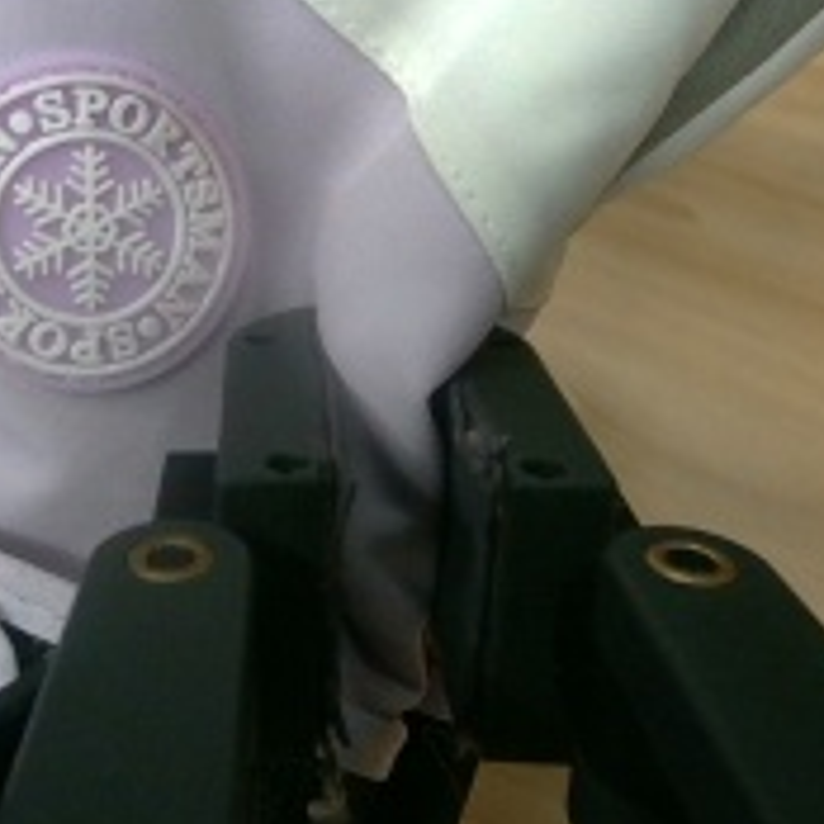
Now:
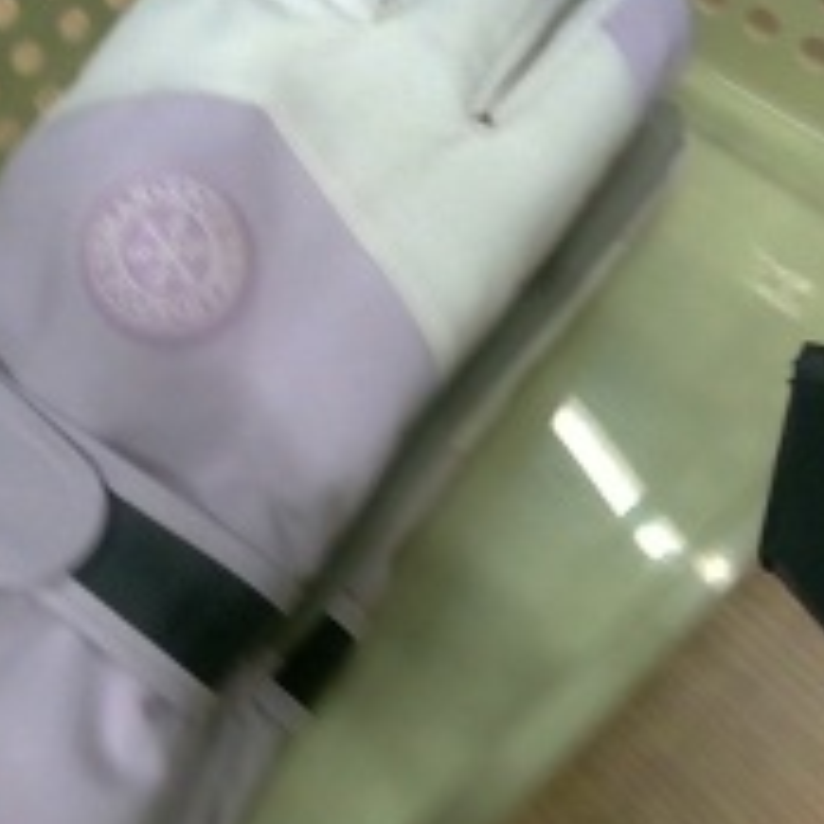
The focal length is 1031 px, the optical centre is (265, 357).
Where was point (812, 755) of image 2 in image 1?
hidden
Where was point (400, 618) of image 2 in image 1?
out of view
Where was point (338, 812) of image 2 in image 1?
out of view
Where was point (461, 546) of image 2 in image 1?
out of view
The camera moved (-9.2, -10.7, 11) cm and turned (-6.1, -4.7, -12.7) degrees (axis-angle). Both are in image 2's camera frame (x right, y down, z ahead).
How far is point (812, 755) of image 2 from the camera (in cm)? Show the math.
Same point in image 1: hidden, so can't triangulate
Depth by eye ≈ 18.5 cm
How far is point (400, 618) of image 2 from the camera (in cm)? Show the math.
Same point in image 1: out of view, so can't triangulate
Depth by eye ≈ 20.8 cm
